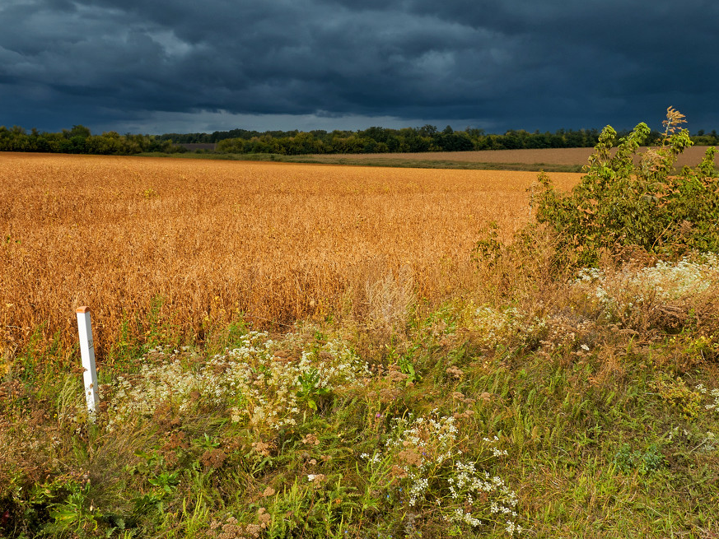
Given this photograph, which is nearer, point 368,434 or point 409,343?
point 368,434

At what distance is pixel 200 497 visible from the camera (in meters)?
3.28

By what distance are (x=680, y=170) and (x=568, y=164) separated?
2480 inches

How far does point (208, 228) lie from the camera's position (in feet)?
40.4

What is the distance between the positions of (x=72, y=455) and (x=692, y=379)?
18.8ft

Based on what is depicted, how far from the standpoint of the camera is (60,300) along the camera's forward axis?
6.24m

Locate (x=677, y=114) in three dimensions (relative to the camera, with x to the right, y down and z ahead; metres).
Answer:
(5.34, -2.60, 8.22)

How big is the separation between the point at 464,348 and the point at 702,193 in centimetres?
594

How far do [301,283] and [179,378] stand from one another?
3.28 meters

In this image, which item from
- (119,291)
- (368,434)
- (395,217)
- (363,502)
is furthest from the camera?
(395,217)

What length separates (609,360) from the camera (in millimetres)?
5141

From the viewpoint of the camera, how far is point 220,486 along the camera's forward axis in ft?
11.6

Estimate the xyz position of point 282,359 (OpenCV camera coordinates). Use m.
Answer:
(-0.73, 0.85, 4.79)

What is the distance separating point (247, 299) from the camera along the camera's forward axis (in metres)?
7.07

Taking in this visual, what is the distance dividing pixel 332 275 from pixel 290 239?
3.33 m

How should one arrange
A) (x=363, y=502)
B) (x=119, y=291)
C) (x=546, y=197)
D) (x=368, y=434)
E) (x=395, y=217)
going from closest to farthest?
(x=363, y=502)
(x=368, y=434)
(x=119, y=291)
(x=546, y=197)
(x=395, y=217)

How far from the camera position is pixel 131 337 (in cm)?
592

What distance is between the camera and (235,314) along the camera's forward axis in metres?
6.58

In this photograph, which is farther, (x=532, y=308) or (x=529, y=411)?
(x=532, y=308)

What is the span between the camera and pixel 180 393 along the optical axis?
4326mm

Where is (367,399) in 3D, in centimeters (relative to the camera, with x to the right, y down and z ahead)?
(7, 111, 431)

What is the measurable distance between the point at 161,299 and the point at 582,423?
4.98 meters

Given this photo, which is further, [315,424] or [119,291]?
[119,291]
